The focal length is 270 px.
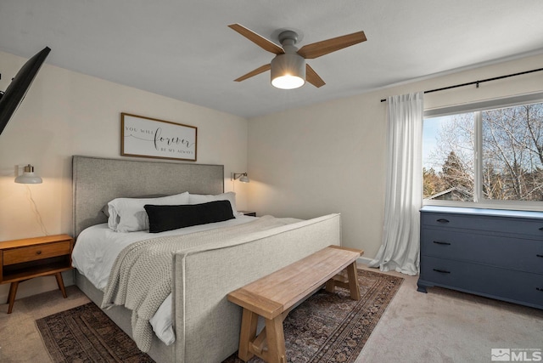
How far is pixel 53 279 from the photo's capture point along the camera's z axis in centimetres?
286

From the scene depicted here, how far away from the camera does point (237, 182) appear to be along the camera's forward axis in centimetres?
491

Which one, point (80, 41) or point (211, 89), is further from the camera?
point (211, 89)

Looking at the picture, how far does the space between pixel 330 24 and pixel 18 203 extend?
131 inches

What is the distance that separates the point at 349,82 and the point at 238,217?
7.46ft

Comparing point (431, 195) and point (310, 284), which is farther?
point (431, 195)

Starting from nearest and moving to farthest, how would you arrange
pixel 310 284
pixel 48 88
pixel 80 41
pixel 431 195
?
pixel 310 284 → pixel 80 41 → pixel 48 88 → pixel 431 195

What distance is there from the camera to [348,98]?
382 cm

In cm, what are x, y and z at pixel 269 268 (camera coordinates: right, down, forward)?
(-2, 67, 207)

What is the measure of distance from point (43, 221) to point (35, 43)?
1710 millimetres

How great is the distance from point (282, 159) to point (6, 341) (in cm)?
368

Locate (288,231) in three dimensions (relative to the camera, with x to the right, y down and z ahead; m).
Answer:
(0.15, 0.42, 2.28)

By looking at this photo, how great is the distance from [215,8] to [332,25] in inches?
35.8

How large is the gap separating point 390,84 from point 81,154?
3.78 m

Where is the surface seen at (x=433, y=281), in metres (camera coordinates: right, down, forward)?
(1.65, 1.02, 2.75)

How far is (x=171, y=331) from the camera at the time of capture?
60.0 inches

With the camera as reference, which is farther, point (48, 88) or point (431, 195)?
point (431, 195)

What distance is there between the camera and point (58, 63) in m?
2.77

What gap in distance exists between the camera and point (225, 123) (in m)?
4.68

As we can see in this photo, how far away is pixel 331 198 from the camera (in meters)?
3.97

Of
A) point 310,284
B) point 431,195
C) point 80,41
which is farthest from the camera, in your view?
point 431,195

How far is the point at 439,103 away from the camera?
315 cm

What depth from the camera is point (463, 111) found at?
123 inches
